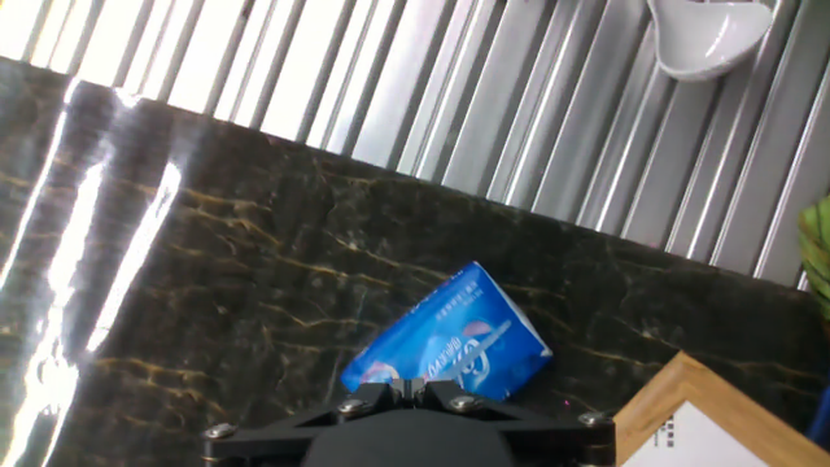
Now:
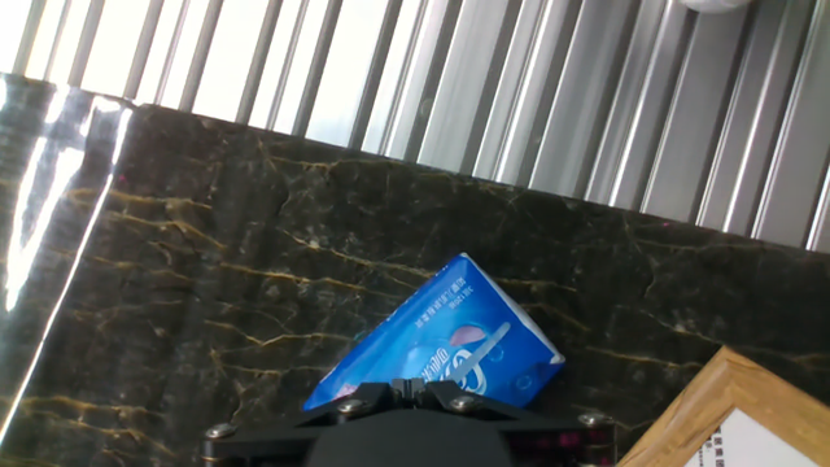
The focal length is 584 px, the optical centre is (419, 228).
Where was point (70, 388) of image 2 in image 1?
[143, 353]
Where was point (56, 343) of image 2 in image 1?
[134, 315]
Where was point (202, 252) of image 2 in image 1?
[261, 246]
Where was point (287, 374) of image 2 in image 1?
[324, 351]
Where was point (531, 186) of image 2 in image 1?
[533, 210]
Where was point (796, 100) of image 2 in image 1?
[753, 155]
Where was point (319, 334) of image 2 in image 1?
[353, 320]
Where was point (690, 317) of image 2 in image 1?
[655, 325]
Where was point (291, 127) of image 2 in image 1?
[340, 148]
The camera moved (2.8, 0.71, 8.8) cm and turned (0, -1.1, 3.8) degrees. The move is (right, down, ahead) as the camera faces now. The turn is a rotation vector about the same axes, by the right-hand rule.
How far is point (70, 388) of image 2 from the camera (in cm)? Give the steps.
Match in image 1: (143, 353)
Lens distortion: small
Corrected for the turn = (143, 353) rotated by (0, 1.1, -3.8) degrees = (165, 369)
Parallax in x = 165 - 70 = 95 px
Pixels from centre = 165 - 419 = -254 px
Depth = (focal length * move right - pixels from centre * move ahead) / parallax = (584 * 2.8 - (-254) * 8.8) / 95 = (1635.2 - (-2235.2)) / 95 = 3870.4 / 95 = 40.7 cm
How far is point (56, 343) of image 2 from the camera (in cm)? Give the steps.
Match in image 1: (134, 315)
Lens distortion: small
Corrected for the turn = (134, 315) rotated by (0, 1.1, -3.8) degrees = (154, 332)
Parallax in x = 154 - 56 = 98 px
Pixels from centre = 154 - 419 = -265 px
Depth = (focal length * move right - pixels from centre * move ahead) / parallax = (584 * 2.8 - (-265) * 8.8) / 98 = (1635.2 - (-2332)) / 98 = 3967.2 / 98 = 40.5 cm
